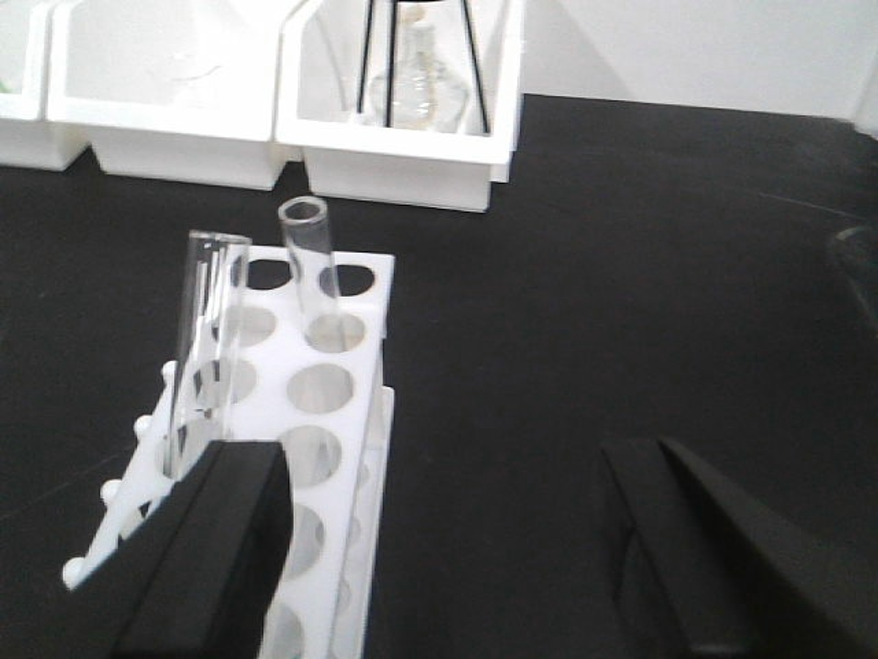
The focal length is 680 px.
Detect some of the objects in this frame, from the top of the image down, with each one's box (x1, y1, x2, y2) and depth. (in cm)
white plastic bin: [276, 0, 525, 211], 45.8 cm
white plastic bin: [48, 0, 299, 189], 57.7 cm
clear glass flask: [369, 10, 469, 133], 50.9 cm
glass test tube: [278, 196, 348, 353], 21.8 cm
glass test tube: [163, 231, 251, 479], 20.0 cm
white test tube rack: [63, 253, 394, 659], 23.1 cm

